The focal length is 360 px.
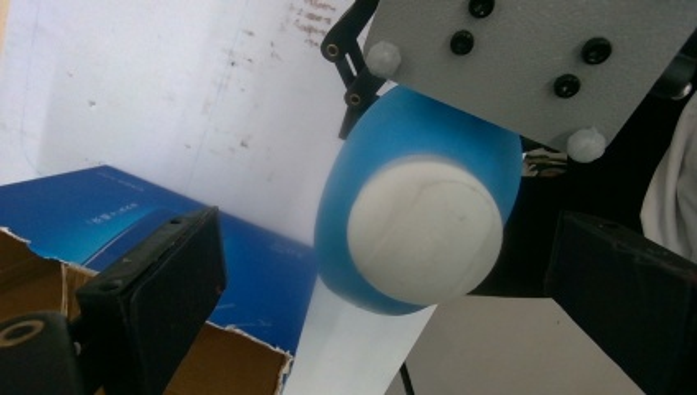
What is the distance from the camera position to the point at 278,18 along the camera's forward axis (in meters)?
0.33

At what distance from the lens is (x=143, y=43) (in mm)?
336

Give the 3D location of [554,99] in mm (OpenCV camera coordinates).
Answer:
(35, -17, 60)

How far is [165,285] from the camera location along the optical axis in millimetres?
83

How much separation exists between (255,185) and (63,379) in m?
0.32

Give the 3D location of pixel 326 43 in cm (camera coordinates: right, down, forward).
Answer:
(-0.8, -5.6, 12.9)

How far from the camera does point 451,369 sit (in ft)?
4.00

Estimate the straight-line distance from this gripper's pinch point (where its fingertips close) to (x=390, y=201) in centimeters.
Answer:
5.4

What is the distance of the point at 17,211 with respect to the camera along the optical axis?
24.1 centimetres

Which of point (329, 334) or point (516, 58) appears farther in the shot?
point (329, 334)

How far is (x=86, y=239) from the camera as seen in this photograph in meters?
0.24

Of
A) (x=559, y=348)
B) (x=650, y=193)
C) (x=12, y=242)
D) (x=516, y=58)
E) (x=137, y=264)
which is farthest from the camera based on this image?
(x=559, y=348)

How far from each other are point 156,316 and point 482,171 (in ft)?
0.26

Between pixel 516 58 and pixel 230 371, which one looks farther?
pixel 230 371

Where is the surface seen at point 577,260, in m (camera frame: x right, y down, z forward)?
(0.064, 0.018, 0.099)

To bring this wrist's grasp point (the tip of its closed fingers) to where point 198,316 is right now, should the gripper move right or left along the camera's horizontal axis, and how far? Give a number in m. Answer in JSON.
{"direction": "left", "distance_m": 0.052}

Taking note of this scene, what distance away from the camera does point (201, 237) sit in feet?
0.33

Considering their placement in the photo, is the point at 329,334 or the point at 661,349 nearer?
the point at 661,349

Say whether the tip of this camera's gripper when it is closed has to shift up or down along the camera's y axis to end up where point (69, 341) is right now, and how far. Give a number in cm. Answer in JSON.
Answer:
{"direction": "down", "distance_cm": 1.9}

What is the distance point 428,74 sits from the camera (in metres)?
0.07

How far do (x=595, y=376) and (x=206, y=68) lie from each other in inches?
58.59

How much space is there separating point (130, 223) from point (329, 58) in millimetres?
237

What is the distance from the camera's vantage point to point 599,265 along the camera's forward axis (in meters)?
0.09

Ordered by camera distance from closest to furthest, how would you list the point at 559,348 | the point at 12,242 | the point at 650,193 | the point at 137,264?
the point at 137,264, the point at 12,242, the point at 650,193, the point at 559,348

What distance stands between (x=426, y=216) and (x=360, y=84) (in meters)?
0.10

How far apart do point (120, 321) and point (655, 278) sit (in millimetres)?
111

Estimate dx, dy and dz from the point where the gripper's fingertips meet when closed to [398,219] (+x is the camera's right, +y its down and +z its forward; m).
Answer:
(-0.002, -0.004, -0.055)
